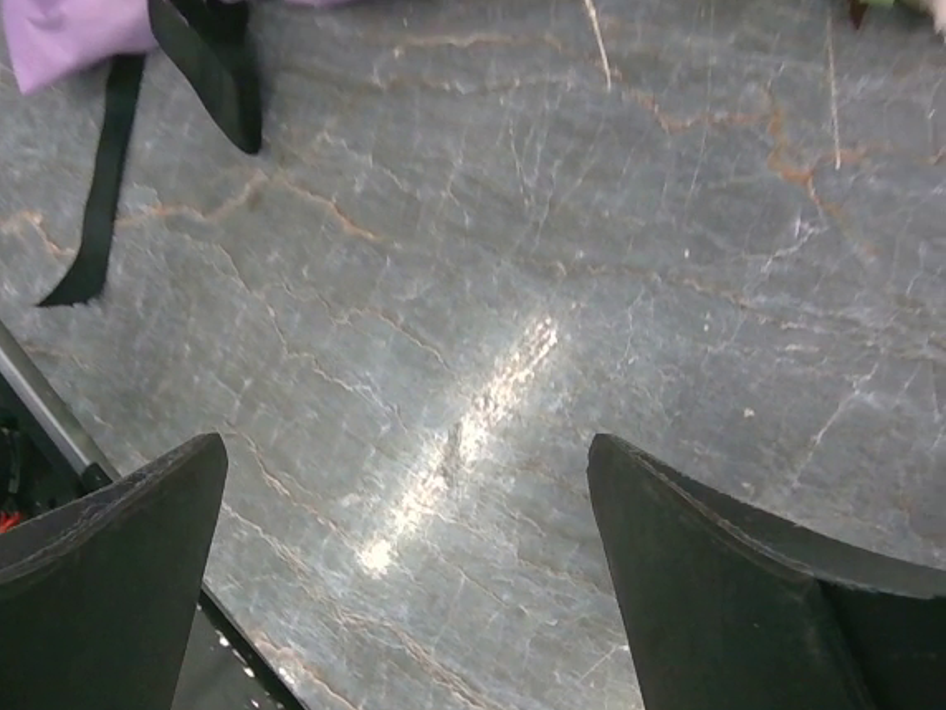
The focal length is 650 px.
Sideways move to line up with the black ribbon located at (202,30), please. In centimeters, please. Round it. Roughly 10 cm to the left for the black ribbon located at (202,30).
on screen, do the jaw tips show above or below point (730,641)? The jaw tips appear above point (730,641) in the photo.
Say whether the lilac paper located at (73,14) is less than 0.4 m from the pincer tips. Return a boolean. True
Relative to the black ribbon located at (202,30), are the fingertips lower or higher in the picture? In the picture, the fingertips appear lower than the black ribbon located at (202,30).
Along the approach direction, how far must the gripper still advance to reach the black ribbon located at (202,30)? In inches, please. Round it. The black ribbon located at (202,30) is 9 in ahead.
